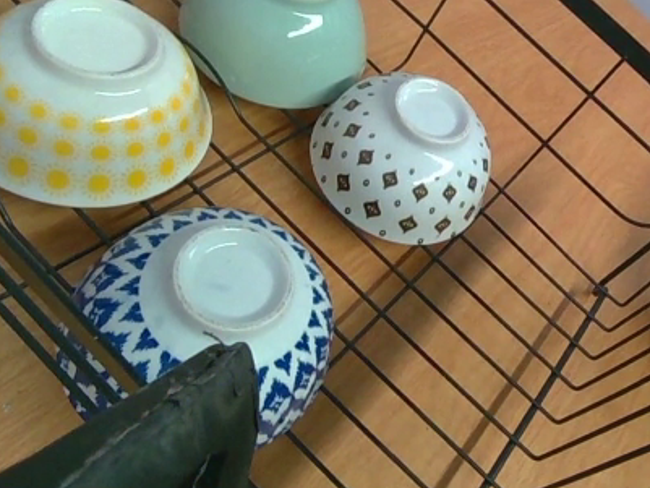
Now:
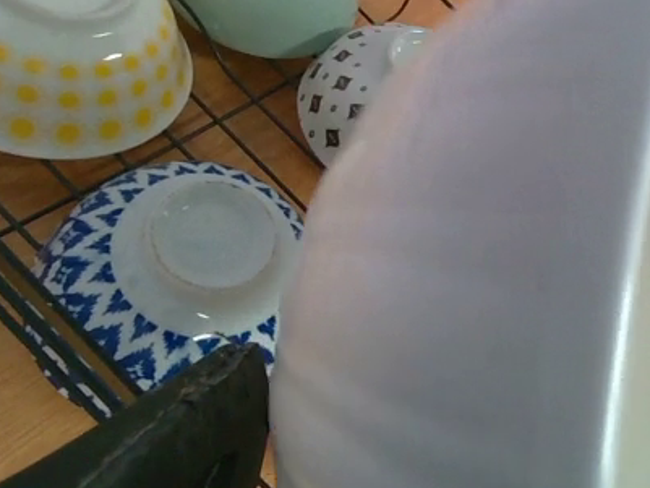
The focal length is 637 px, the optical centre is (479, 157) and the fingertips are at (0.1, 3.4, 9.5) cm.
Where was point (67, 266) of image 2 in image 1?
[99, 307]
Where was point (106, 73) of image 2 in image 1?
[133, 127]
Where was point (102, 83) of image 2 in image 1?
[130, 136]
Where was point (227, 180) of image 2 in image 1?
[246, 225]
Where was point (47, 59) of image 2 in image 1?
[82, 115]
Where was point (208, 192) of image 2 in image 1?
[228, 235]
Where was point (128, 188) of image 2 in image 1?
[155, 234]
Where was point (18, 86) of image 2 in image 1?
[55, 141]
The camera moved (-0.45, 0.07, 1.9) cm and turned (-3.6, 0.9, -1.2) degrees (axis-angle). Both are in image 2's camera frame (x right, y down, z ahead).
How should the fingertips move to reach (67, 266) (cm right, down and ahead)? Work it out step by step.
In image 1: (99, 307)
Lens distortion: small
Corrected for the turn = (99, 307) rotated by (3.6, -0.9, 1.2) degrees = (87, 259)
Shift in x = 87 - 67 = 20 px
Pixels from centre = 87 - 479 = -392 px
Depth = (focal length * move right - pixels from centre * move ahead) / shift = (637 * (-0.45) - (-392) * 1.9) / 20 = (-286.65 - (-744.8)) / 20 = 458.15 / 20 = 22.9 cm
Right of the camera ≈ -15.0 cm
Down from the camera ≈ 4.0 cm
From the fingertips = (right, down, depth) - fingertips = (-15.0, 4.0, 22.9) - (0.1, 3.4, 9.5) = (-15.1, 0.6, 13.4) cm
Between the fingers? no
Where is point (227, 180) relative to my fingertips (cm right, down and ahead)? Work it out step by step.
In image 1: (246, 225)
Lens distortion: small
Corrected for the turn = (246, 225) rotated by (3.6, -0.9, 1.2) degrees = (235, 180)
Shift in x = 235 - 227 = 8 px, too small to triangulate
Depth by eye ≈ 26.5 cm
Right of the camera = (x - centre x) * depth / focal length = (227 - 479) * 26.5 / 637 = -10.5 cm
Down from the camera = (y - centre y) * depth / focal length = (180 - 157) * 26.5 / 637 = 1.0 cm
From the fingertips = (right, down, depth) - fingertips = (-10.5, 1.0, 26.5) - (0.1, 3.4, 9.5) = (-10.6, -2.4, 17.0) cm
Between the fingers? no
